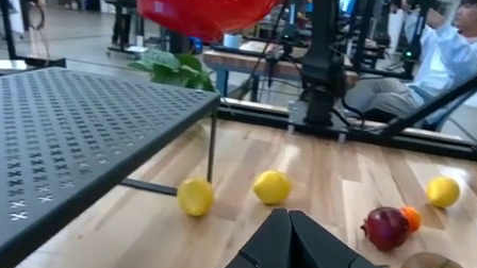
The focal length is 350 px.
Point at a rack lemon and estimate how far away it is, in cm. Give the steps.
Location: (442, 186)
Edges: (443, 177), (443, 207)
Apparent span = 207 - 177 = 30 px
Real span ≈ 4.5 cm
Depth = focal length · real span / apparent span = 350 · 4.5 / 30 = 52.5 cm
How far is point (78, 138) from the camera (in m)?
0.24
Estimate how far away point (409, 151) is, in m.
0.71
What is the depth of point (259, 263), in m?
0.07
